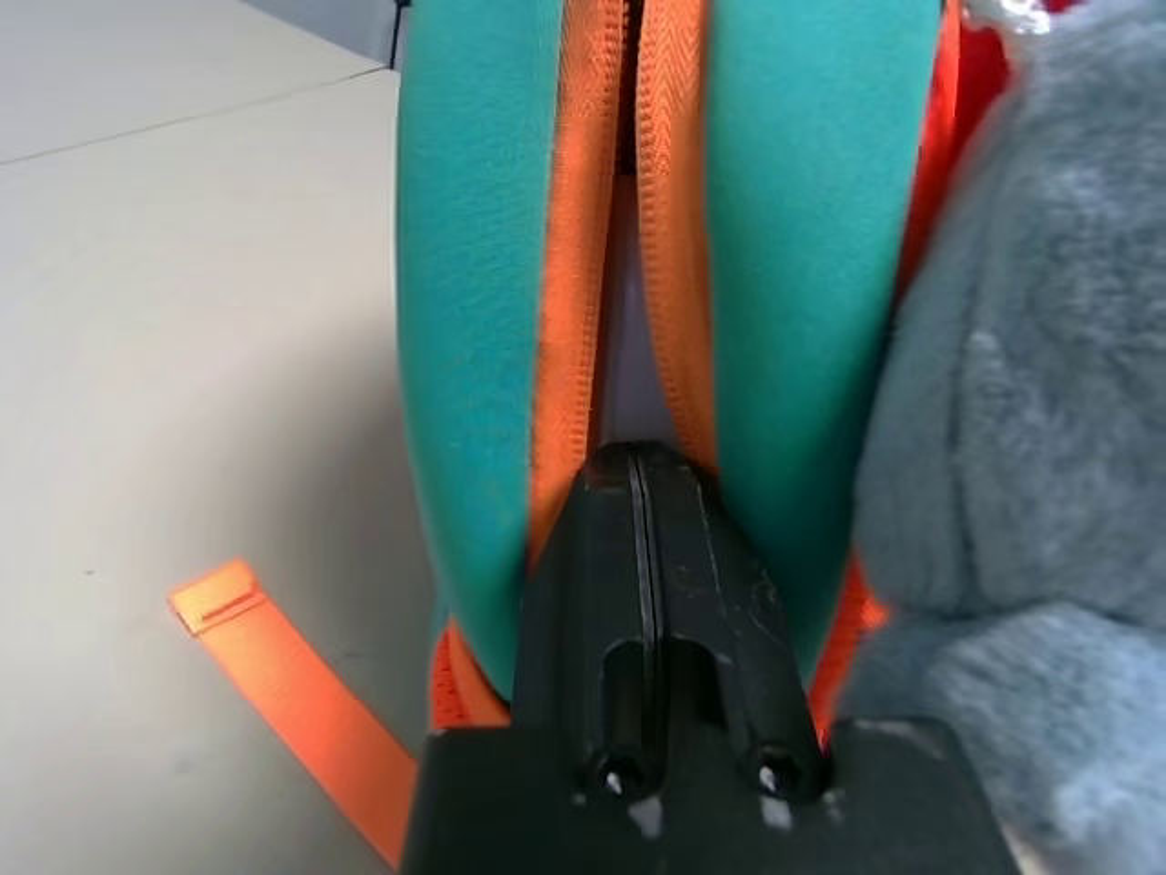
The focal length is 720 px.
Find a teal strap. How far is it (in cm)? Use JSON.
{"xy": [480, 82], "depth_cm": 8.9}
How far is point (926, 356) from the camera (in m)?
0.09
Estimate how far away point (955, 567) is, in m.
0.08
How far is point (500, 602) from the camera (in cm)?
10.7
